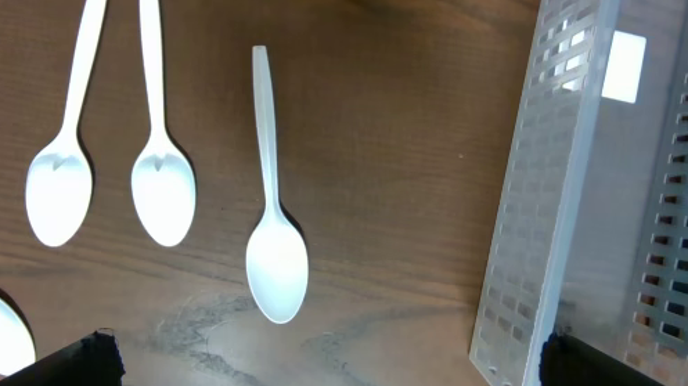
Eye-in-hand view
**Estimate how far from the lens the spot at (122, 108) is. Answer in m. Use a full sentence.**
Seen from the camera, the spot at (122, 108) lies at a depth of 0.266 m.

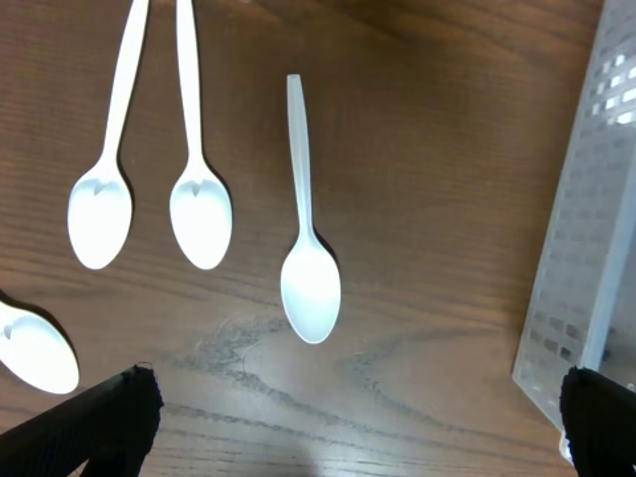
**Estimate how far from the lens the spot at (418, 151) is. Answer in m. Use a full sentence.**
Seen from the camera, the spot at (418, 151) lies at a depth of 0.279 m.

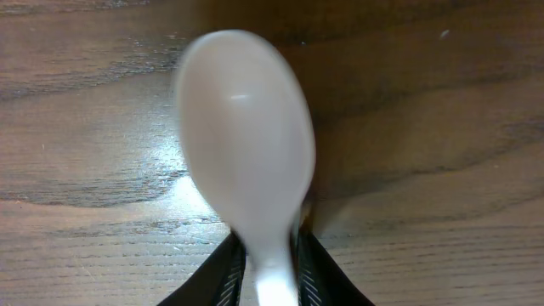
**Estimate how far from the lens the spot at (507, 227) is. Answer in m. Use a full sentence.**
Seen from the camera, the spot at (507, 227) lies at a depth of 0.090 m.

